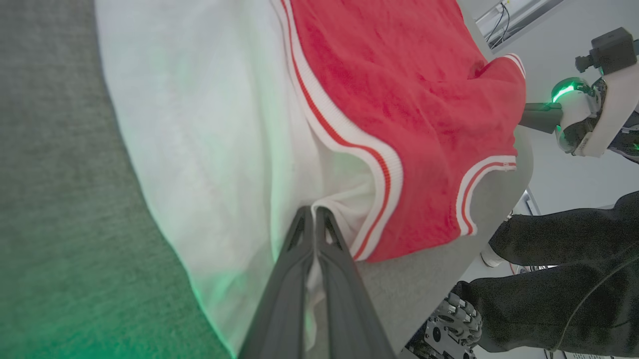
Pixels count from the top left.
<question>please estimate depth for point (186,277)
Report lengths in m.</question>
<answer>0.074</answer>
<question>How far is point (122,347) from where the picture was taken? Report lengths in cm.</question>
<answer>6.4</answer>
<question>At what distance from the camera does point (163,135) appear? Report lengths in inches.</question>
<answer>2.9</answer>
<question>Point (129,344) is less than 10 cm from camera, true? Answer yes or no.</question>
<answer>Yes.</answer>
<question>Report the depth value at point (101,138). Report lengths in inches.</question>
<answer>2.6</answer>
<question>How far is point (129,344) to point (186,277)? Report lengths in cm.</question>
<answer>2.3</answer>
